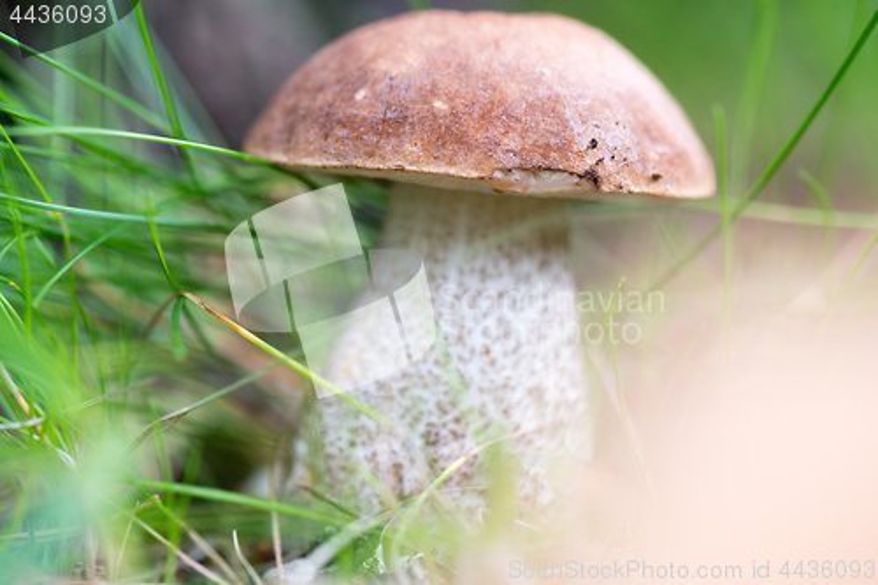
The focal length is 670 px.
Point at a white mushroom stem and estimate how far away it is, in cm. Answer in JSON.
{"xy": [483, 350], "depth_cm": 15.4}
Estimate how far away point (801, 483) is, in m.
0.12
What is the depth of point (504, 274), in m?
0.16
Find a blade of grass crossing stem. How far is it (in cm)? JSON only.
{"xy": [292, 362], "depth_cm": 12.7}
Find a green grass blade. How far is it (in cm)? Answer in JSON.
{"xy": [243, 501], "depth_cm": 12.0}
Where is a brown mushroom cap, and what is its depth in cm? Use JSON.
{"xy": [485, 109], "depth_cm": 12.3}
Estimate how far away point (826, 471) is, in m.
0.12
